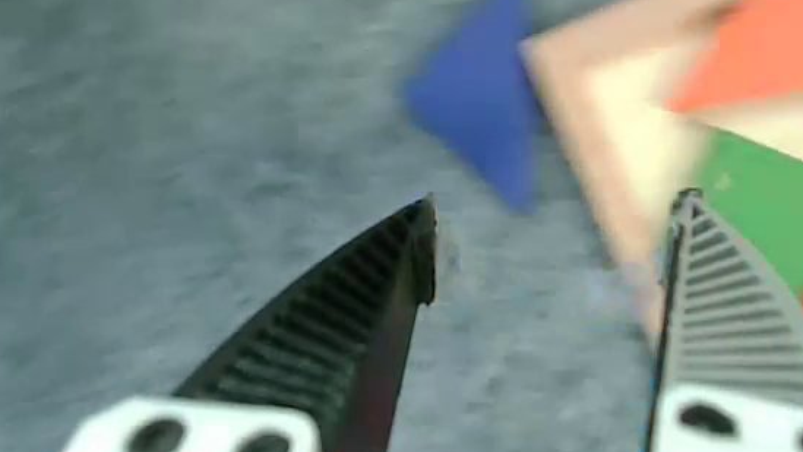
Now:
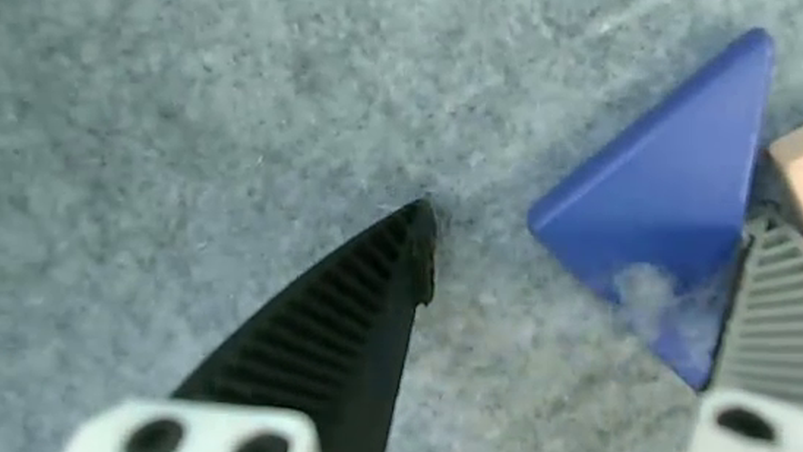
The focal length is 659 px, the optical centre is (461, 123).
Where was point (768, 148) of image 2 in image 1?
[534, 37]
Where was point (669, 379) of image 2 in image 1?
[471, 195]
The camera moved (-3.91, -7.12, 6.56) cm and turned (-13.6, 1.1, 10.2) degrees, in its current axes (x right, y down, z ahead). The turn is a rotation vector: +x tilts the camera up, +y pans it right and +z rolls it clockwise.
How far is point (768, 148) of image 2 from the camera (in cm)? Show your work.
Match in image 1: (534, 37)
Lens distortion: small
With the camera's turn undone = (534, 37) rotated by (13.6, -1.1, -10.2) degrees = (494, -141)
Parallax in y = -141 − 148 = -289 px
Pixels from centre = -141 − 123 = -264 px
Depth = (focal length × move down − pixels from centre × move ahead) / parallax = (659 × (-7.12) − (-264) × 6.56) / (-289) = (-4692.08 − (-1731.84)) / (-289) = -2960.24 / (-289) = 10.2 cm
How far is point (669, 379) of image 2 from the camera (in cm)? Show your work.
Match in image 1: (471, 195)
Lens distortion: small
With the camera's turn undone = (471, 195) rotated by (13.6, -1.1, -10.2) degrees = (457, 37)
Parallax in y = 37 − 379 = -342 px
Pixels from centre = 37 − 123 = -86 px
Depth = (focal length × move down − pixels from centre × move ahead) / parallax = (659 × (-7.12) − (-86) × 6.56) / (-342) = (-4692.08 − (-564.16)) / (-342) = -4127.92 / (-342) = 12.1 cm
